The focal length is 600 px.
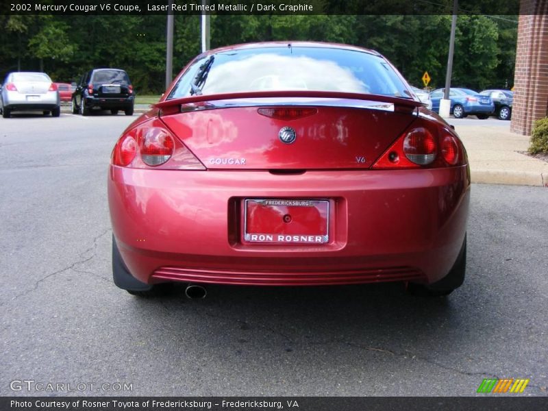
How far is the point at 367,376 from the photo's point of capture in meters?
2.73

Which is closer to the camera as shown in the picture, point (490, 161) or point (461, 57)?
point (490, 161)

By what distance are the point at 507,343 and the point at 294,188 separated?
139cm

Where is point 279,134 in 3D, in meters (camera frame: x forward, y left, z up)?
(2.79, -0.03, 0.33)

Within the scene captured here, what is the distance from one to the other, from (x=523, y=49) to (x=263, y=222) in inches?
484

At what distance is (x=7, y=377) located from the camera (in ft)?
8.78

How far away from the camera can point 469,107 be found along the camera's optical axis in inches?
1154

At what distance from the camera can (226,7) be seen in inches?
1939

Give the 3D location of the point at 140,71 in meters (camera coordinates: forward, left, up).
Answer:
(52.16, 11.58, 11.58)

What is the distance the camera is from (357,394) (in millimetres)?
2570

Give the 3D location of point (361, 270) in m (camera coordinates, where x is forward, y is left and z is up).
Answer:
(2.76, -0.40, -0.30)

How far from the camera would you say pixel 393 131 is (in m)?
2.87

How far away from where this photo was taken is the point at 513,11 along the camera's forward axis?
64.1 m

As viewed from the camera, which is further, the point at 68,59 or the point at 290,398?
the point at 68,59

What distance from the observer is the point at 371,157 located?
9.21ft

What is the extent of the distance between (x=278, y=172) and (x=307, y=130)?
0.80ft

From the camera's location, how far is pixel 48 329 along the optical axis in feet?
10.5

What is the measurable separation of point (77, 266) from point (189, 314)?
48.9 inches

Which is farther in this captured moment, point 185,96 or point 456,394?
point 185,96

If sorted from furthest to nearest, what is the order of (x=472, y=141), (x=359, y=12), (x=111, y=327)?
(x=359, y=12) > (x=472, y=141) > (x=111, y=327)

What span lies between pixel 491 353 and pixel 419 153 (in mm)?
1041

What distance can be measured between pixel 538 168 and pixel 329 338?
5.86 metres

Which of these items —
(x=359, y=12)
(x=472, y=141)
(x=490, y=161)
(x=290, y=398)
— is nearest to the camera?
(x=290, y=398)
